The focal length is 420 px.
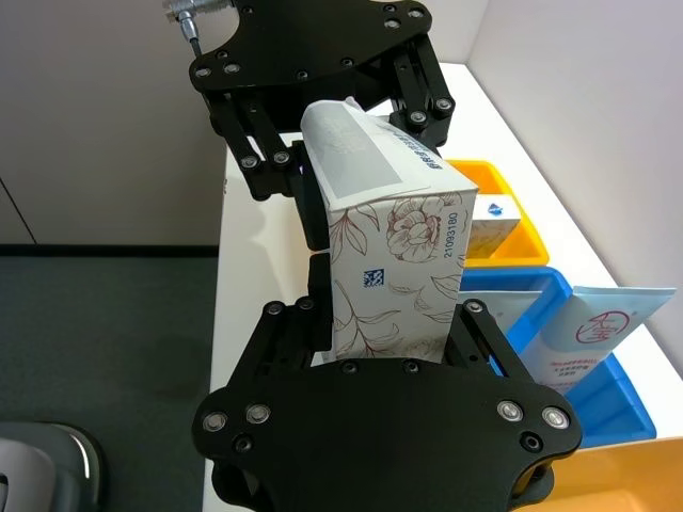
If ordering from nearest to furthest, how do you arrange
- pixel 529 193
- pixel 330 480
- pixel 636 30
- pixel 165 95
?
pixel 330 480, pixel 636 30, pixel 529 193, pixel 165 95

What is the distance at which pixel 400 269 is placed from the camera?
12.3 cm

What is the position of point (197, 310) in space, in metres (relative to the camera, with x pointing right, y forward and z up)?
(-0.418, 1.201, -0.160)

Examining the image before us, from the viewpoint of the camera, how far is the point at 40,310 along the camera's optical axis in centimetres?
116.4

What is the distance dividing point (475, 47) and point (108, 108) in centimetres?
80.4

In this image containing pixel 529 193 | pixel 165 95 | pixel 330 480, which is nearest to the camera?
pixel 330 480

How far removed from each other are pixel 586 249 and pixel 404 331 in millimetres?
528

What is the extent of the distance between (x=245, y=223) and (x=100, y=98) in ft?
2.202

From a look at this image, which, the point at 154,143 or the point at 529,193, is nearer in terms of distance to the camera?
the point at 529,193

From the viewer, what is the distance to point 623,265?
0.536m

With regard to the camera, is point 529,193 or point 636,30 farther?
point 529,193

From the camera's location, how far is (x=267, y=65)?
14.5cm

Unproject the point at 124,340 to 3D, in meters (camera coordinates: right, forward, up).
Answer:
(-0.588, 1.118, -0.230)

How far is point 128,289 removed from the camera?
123.6 centimetres

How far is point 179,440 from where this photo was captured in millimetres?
946

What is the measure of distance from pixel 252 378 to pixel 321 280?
44 millimetres

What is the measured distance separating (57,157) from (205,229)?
40.8 centimetres

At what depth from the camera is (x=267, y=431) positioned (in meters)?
0.109

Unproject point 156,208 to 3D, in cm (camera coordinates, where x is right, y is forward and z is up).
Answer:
(-52.6, 117.4, 13.1)

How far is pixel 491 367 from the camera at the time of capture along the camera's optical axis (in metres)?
0.138

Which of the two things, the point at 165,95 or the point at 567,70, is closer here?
the point at 567,70

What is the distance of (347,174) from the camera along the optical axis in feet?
0.397
